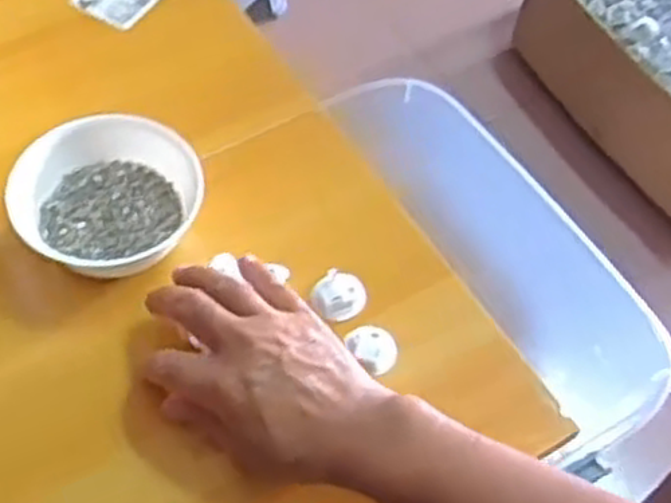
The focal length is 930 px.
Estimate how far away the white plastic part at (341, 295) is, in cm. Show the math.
Edges: (321, 315), (360, 279)
Real size ≈ 3.5 cm
Size in the image = √((360 − 321)² + (315 − 279)²) = 53 px
Depth = focal length × real size ÷ size in the image = 930 × 3.5 ÷ 53 = 61.4 cm
